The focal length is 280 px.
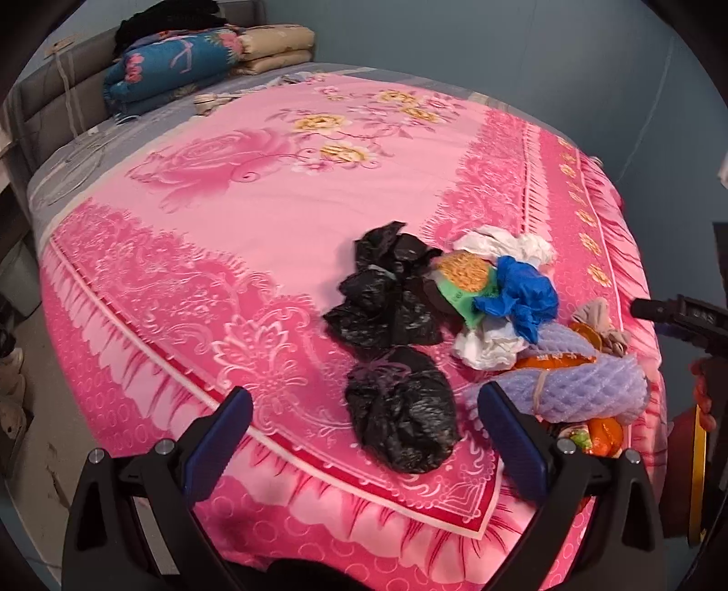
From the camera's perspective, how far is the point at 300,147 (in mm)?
424

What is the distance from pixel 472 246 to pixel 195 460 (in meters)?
0.307

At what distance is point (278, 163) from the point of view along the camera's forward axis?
384 millimetres

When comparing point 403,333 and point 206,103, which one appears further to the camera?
point 206,103

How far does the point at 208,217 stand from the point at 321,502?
1.074 feet

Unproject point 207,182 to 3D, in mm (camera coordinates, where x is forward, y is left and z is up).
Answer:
(346, 239, 194)

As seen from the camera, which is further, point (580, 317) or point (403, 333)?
point (580, 317)

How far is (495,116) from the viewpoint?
638 millimetres

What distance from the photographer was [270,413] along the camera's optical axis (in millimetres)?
179

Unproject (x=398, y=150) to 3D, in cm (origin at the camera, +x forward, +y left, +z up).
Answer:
(43.8, -6.1, 28.2)

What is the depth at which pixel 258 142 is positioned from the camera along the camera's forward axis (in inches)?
17.05

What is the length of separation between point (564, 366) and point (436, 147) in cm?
45.7

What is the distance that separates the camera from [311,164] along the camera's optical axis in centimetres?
39.0

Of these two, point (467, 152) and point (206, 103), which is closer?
point (467, 152)

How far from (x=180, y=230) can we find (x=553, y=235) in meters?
0.527

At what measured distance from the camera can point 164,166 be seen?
385 millimetres

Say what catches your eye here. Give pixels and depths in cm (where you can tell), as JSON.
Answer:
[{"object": "small bin", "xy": [17, 276]}, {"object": "crumpled black bag", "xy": [399, 425], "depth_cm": 13.9}, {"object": "pink floral bedspread", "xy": [254, 217], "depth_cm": 30.2}, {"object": "blue bag", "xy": [518, 291], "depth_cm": 19.5}]

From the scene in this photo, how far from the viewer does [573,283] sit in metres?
0.300
